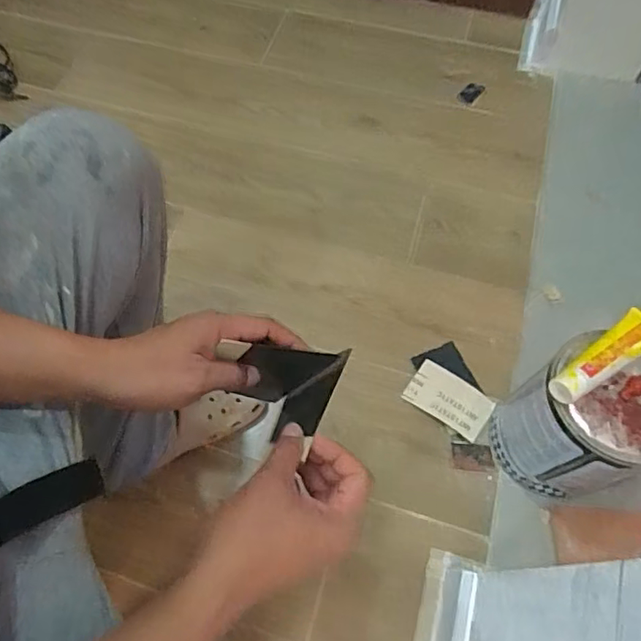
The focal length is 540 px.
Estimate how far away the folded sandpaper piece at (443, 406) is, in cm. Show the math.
Edges: (412, 377), (486, 424)
Real span ≈ 13.4 cm
Span in pixels = √((486 − 412)² + (424 − 377)²) = 88 px
Depth = focal length × real span / span in pixels = 540 × 13.4 / 88 = 82.2 cm
